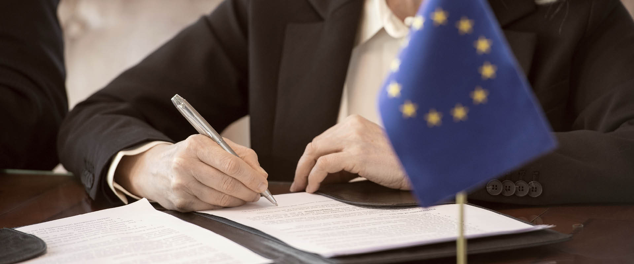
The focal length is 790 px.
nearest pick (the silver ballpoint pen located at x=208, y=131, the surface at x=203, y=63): the silver ballpoint pen located at x=208, y=131
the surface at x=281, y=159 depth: 970 mm
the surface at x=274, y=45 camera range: 978 mm
